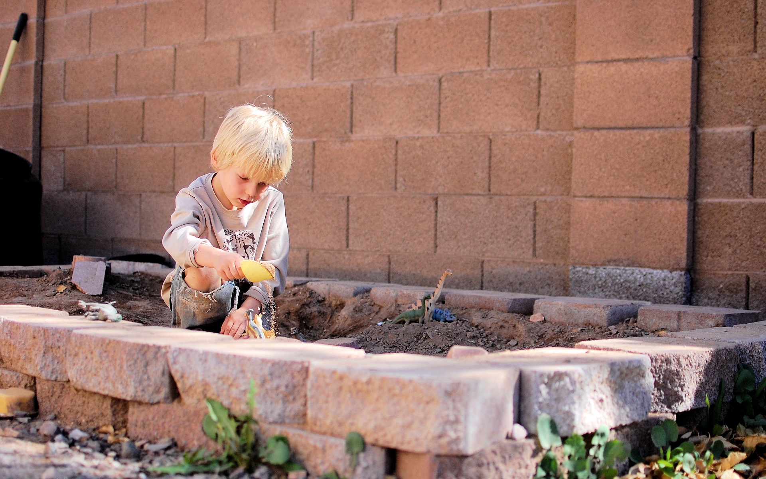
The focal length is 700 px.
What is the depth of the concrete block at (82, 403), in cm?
234.4
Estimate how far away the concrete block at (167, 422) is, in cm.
210.9
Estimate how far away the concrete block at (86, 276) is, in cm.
440.2
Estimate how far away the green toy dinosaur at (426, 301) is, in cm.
360.2
